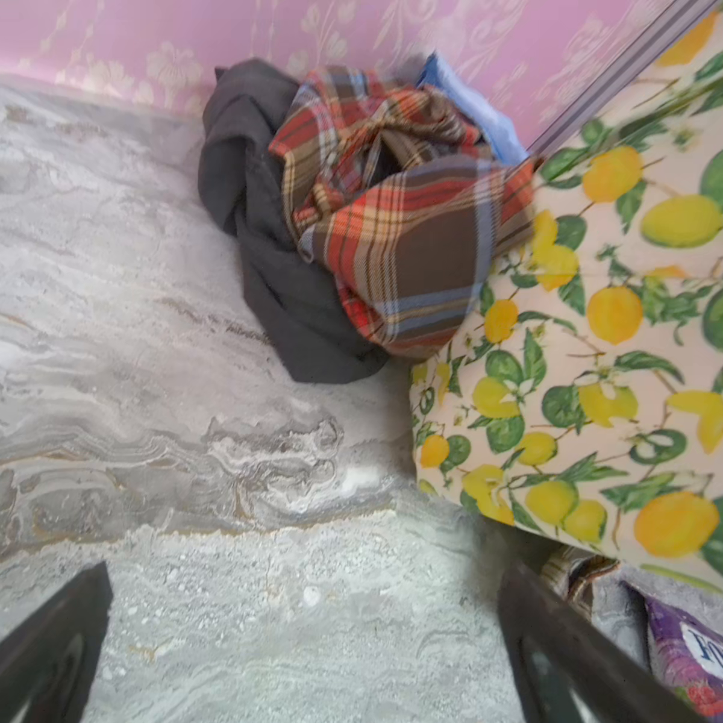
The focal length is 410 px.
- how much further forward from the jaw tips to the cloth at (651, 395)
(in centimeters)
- 9.5cm
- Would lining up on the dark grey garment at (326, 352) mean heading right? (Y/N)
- Y
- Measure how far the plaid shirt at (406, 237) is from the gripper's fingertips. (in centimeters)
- 18.7cm
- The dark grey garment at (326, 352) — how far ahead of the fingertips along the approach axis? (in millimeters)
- 207mm
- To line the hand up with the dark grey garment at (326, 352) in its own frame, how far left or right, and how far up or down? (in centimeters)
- right: 2.0cm, then down: 4.5cm
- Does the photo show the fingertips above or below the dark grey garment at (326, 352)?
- below
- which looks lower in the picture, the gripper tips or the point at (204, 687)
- the point at (204, 687)
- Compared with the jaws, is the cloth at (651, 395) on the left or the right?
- right
